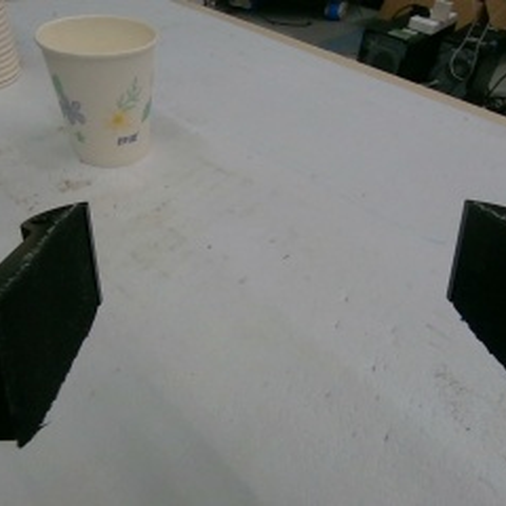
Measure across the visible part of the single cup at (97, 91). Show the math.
Actual span ≈ 5.9 cm
Endpoints: (55, 91), (152, 91)
Apparent span = 152 − 55 = 97 px
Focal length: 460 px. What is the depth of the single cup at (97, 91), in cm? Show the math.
Distance from the camera = focal length × actual span / apparent span = 460 × 5.9 / 97 = 28.0 cm
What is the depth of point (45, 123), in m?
0.355
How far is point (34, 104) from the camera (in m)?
0.376
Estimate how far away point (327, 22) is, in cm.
282.4
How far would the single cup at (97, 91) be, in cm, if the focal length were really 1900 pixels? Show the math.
Distance from the camera = focal length × actual span / apparent span = 1900 × 5.9 / 97 = 115.6 cm
